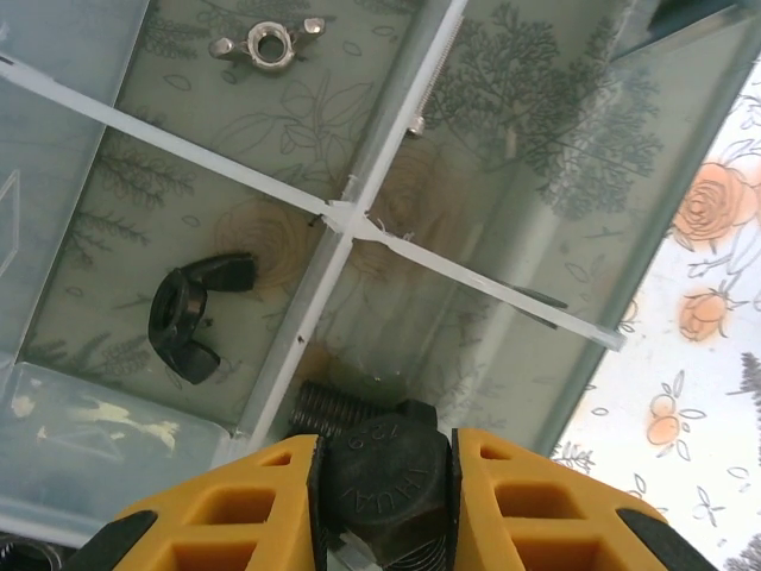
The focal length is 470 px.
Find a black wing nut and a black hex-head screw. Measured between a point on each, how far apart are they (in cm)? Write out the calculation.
Black wing nut: pixel (188, 319), depth ~ 11.7 cm
Black hex-head screw: pixel (387, 470), depth ~ 8.2 cm
Gap in the image plane ~ 5.5 cm
Depth gap = 11.7 - 8.2 = 3.5 cm
Straight-line distance = sqrt(gap in the image plane**2 + depth gap**2) = sqrt(5.5**2 + 3.5**2) = 6.5 cm
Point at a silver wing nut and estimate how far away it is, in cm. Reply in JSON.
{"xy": [268, 45], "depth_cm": 12.7}
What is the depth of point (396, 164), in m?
0.138
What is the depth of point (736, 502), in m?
0.184
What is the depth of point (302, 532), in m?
0.066
